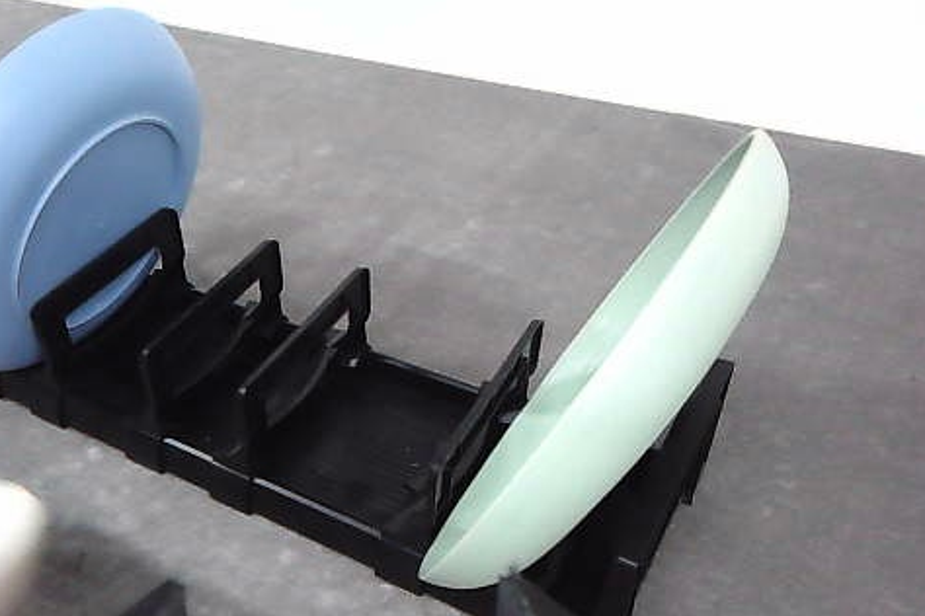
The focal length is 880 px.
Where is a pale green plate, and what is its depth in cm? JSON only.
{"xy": [623, 379], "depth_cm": 24.4}
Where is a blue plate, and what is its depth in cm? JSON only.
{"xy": [73, 141], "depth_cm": 38.8}
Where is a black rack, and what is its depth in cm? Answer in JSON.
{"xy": [328, 437], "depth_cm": 45.3}
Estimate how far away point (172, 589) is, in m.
0.127
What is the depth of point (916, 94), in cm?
60.8
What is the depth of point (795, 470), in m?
0.427
